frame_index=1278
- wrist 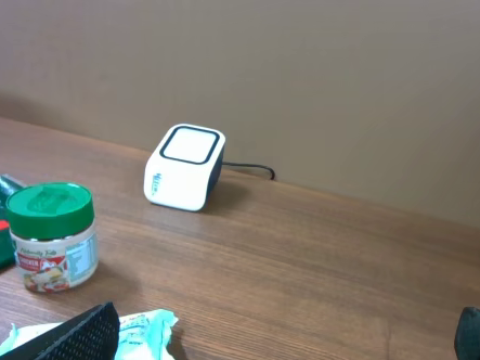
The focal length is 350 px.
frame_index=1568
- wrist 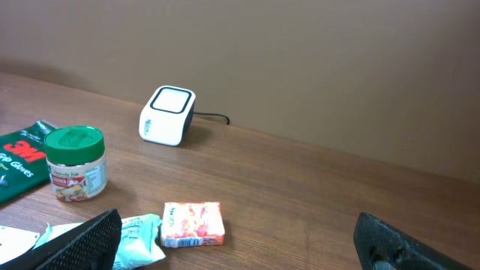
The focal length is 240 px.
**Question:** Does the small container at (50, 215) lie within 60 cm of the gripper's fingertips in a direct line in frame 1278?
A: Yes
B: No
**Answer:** A: Yes

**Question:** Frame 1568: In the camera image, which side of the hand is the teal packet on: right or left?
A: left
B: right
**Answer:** A: left

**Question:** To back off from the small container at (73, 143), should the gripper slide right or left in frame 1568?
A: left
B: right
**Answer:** B: right

